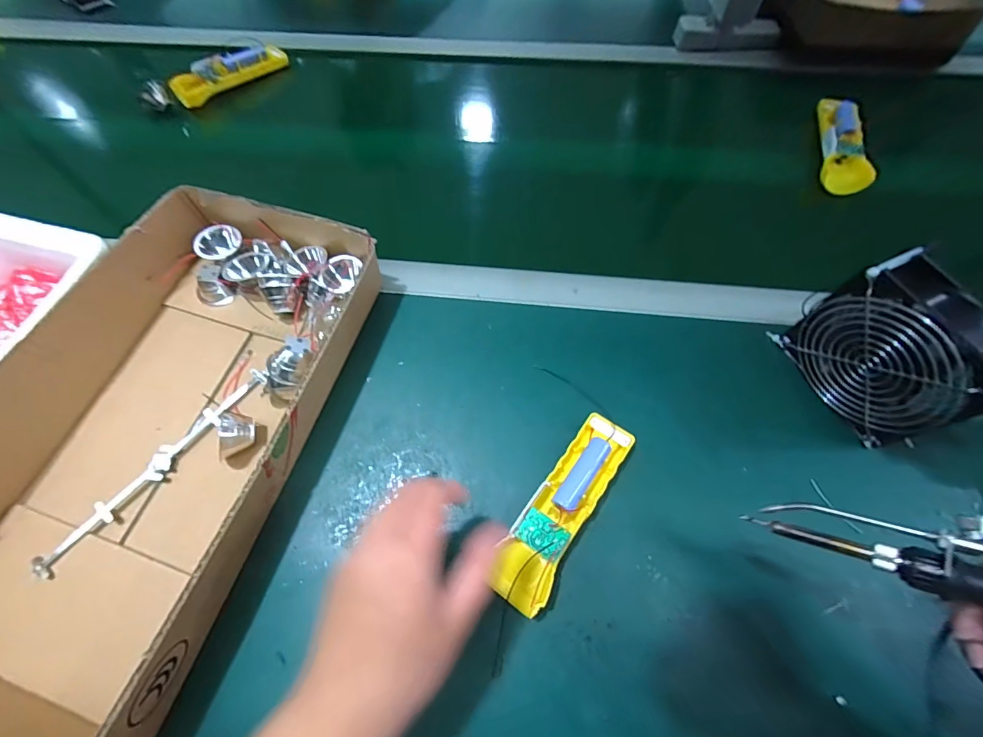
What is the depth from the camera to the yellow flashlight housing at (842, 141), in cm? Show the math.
Edges: (844, 99), (848, 196)
Actual span across the line of sight ≈ 12.1 cm
Apparent span = √((848 − 844)² + (196 − 99)²) = 97 px
Focal length ≈ 420 px
Depth = focal length × actual span ÷ apparent span = 420 × 12.1 ÷ 97 = 52.4 cm
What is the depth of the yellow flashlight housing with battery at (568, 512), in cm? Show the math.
Edges: (608, 419), (508, 603)
Actual span across the line of sight ≈ 16.7 cm
Apparent span = √((608 − 508)² + (603 − 419)²) = 209 px
Depth = focal length × actual span ÷ apparent span = 420 × 16.7 ÷ 209 = 33.6 cm
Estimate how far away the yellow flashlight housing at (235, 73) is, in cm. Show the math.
Edges: (173, 96), (278, 47)
Actual span across the line of sight ≈ 16.9 cm
Apparent span = √((278 − 173)² + (96 − 47)²) = 116 px
Depth = focal length × actual span ÷ apparent span = 420 × 16.9 ÷ 116 = 61.2 cm
